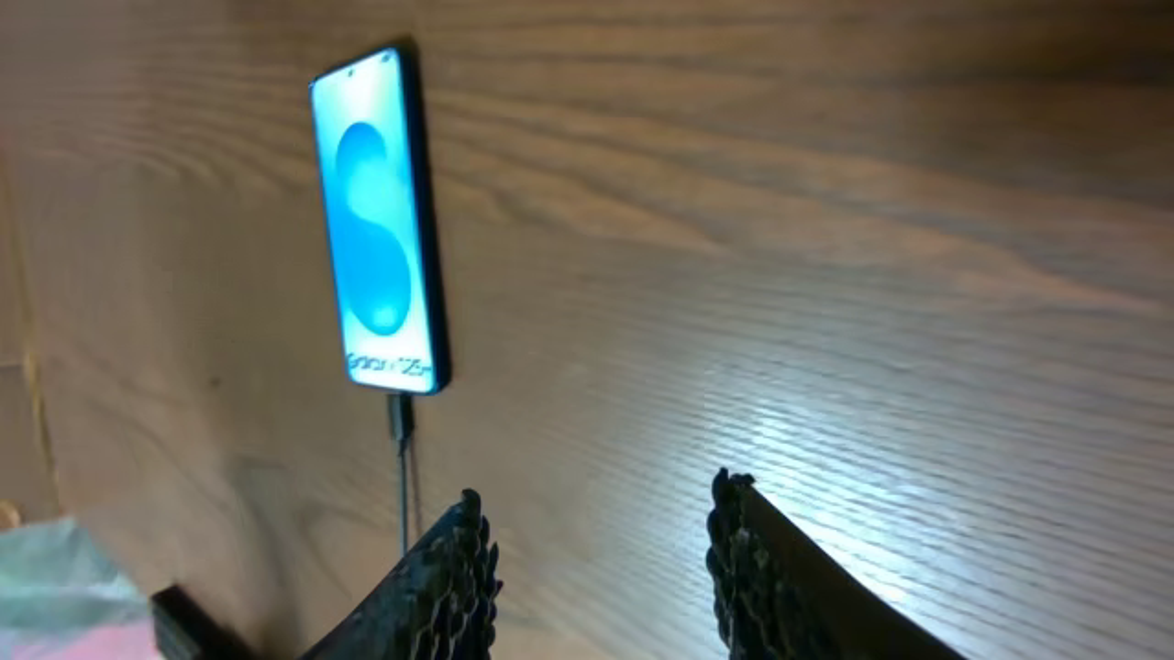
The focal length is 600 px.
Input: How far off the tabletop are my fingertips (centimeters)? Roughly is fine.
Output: 12 centimetres
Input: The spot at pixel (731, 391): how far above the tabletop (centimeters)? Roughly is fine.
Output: 0 centimetres
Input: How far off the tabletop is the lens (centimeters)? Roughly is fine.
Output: 19 centimetres
